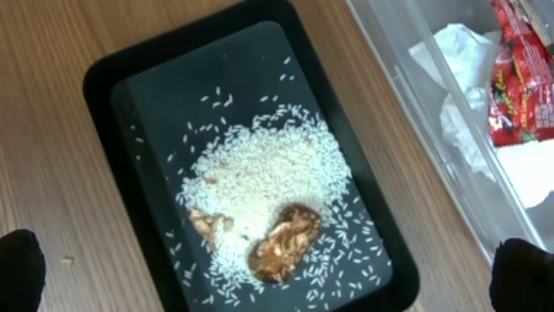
lateral move to align with the red wrapper seen at (537, 111):
8 inches right
axial distance tip to the red wrapper seen at (537, 111):
10 inches
